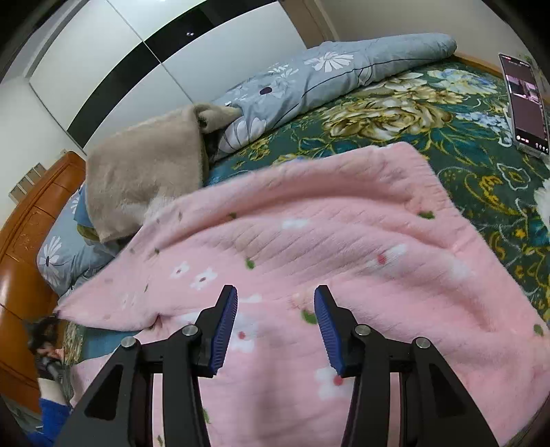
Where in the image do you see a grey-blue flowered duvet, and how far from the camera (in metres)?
(326, 72), 0.375 metres

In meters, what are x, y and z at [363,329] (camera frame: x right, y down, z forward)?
(0.036, 0.037, 0.075)

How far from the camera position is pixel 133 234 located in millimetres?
437

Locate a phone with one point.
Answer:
[525, 103]

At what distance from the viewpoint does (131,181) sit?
37.7 centimetres

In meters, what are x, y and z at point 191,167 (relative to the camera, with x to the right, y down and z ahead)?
(-0.172, -0.145, 0.401)

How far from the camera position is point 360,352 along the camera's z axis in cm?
6.7

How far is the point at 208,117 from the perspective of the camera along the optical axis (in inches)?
15.52

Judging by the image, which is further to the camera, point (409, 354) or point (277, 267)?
point (277, 267)

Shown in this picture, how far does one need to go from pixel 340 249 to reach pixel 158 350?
0.126m

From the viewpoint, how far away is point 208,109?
396 mm

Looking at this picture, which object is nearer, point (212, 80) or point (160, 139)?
point (160, 139)

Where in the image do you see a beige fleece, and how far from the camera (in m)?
[144, 175], 0.381 m

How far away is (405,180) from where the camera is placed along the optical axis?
0.155 metres

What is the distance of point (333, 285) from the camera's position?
139 mm

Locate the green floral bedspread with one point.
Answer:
(429, 131)

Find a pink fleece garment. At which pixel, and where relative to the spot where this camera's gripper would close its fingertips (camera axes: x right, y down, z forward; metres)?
(309, 241), offset (0.025, -0.034, 0.028)

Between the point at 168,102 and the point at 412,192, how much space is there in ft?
5.933

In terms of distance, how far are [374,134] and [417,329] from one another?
0.897 ft

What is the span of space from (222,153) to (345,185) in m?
0.366

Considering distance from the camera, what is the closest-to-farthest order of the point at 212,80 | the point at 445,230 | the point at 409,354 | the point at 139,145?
the point at 409,354 < the point at 445,230 < the point at 139,145 < the point at 212,80

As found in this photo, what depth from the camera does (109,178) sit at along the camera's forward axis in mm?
364
